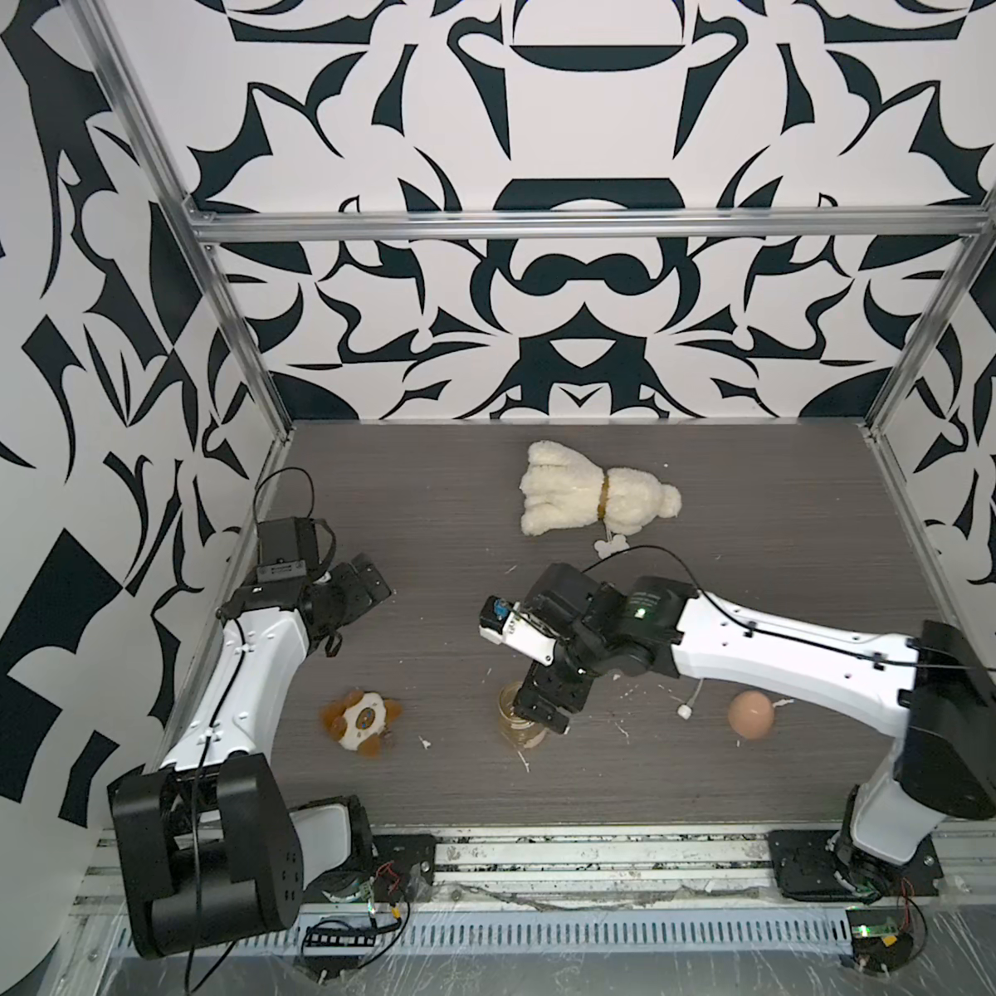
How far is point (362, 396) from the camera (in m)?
1.22
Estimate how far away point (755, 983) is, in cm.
69.0
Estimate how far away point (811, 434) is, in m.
1.25
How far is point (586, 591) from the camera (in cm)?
60.5
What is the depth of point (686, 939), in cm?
71.7
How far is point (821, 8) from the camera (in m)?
0.75
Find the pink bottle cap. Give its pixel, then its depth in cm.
(750, 715), 84.1 cm
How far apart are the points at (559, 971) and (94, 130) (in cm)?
112.9
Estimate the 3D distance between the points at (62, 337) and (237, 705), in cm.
52.5
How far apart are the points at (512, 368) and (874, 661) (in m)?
0.86
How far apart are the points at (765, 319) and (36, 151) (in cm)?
102.7
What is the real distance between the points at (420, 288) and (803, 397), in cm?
75.6
